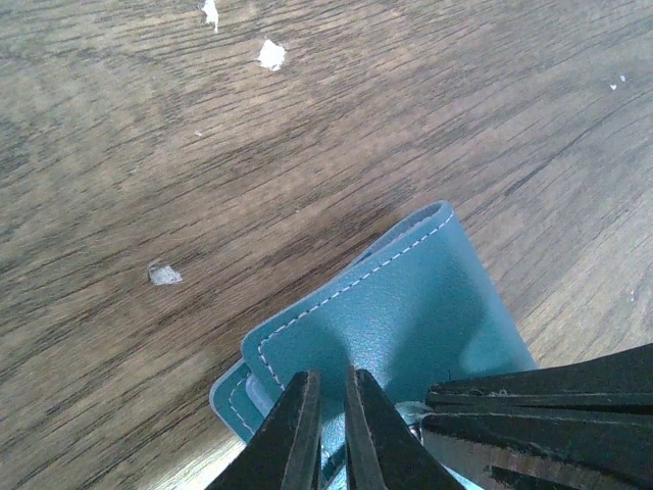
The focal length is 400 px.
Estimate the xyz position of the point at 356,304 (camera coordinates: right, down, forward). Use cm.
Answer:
(0.6, 1.4, 9.8)

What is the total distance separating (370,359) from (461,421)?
24 mm

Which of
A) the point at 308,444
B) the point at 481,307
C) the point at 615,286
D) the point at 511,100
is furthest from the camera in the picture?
the point at 615,286

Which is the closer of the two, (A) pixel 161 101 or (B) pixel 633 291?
(A) pixel 161 101

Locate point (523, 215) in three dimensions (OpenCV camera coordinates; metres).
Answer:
(0.071, -0.012, 0.146)

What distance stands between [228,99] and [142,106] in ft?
0.067

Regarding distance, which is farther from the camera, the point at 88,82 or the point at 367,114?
the point at 367,114

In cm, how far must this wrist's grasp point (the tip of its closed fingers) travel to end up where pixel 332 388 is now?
0.2

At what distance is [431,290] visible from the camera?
10.4 cm

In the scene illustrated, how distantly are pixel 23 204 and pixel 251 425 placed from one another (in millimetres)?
71

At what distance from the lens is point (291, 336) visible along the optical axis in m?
0.094

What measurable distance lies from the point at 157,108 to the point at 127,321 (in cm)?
5.0

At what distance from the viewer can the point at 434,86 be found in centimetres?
12.9

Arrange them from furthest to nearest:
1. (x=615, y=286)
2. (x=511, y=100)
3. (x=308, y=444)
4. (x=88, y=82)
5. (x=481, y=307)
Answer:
(x=615, y=286) → (x=511, y=100) → (x=481, y=307) → (x=88, y=82) → (x=308, y=444)

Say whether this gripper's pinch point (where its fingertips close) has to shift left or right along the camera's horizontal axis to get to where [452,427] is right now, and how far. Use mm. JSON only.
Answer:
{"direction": "right", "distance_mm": 27}

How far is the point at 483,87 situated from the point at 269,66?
0.077m

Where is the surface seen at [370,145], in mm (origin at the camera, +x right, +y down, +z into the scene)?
(12, -31, 119)

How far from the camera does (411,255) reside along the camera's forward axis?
0.103 meters

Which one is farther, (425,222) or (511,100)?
(511,100)

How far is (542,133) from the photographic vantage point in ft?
0.495

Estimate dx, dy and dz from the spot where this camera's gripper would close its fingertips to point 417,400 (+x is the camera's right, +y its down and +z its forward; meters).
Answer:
(0.022, 0.004, 0.007)

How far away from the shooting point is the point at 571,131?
0.158 meters

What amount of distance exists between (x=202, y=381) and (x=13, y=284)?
4.6 cm

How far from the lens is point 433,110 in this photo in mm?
129

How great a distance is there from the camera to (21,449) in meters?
0.083

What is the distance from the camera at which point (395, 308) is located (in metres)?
0.101

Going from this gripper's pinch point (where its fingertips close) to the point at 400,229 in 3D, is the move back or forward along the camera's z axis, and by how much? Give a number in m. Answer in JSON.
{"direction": "forward", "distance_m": 0.022}
